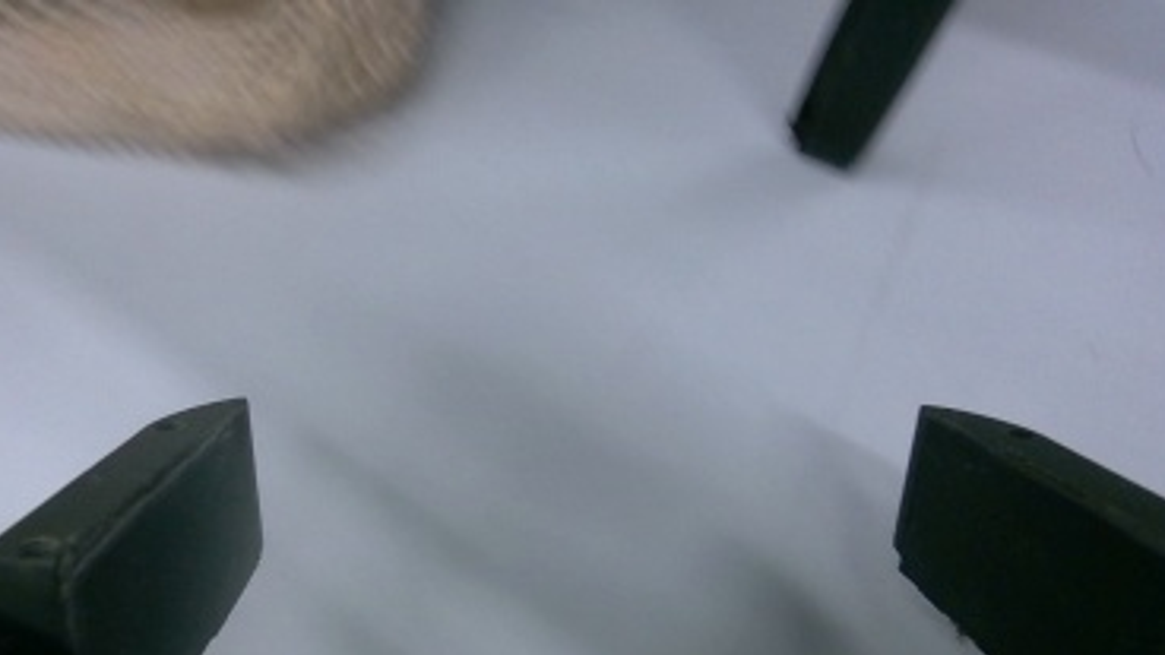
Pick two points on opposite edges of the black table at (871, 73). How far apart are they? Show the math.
Actual size ≈ 1.7 cm
Endpoints: (827, 46), (900, 90)
Size in pixels = sqrt((900 - 827)^2 + (90 - 46)^2) = 85 px
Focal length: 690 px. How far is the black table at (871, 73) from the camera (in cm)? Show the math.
Distance from the camera = focal length * actual size / size in pixels = 690 * 1.7 / 85 = 13.8 cm
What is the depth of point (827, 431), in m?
0.12
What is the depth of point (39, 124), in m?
0.15
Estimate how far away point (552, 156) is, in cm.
15.1
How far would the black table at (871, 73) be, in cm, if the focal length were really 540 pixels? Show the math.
Distance from the camera = focal length * actual size / size in pixels = 540 * 1.7 / 85 = 10.8 cm
